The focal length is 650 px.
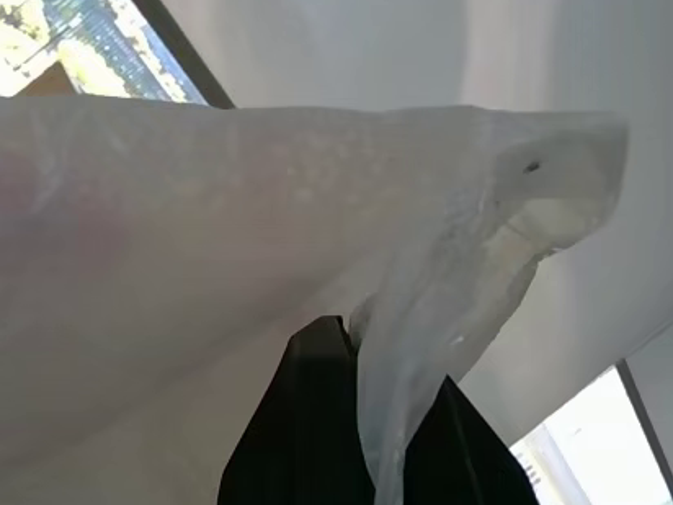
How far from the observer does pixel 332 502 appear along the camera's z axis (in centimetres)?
6.0

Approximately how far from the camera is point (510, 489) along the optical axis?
2.53 inches

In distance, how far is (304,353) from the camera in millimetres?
76

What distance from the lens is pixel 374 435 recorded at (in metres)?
0.067

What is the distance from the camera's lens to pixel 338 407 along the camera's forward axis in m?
0.069

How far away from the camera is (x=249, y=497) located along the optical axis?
2.45 inches

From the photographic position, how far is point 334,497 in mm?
61

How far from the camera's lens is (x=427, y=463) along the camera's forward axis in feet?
0.214
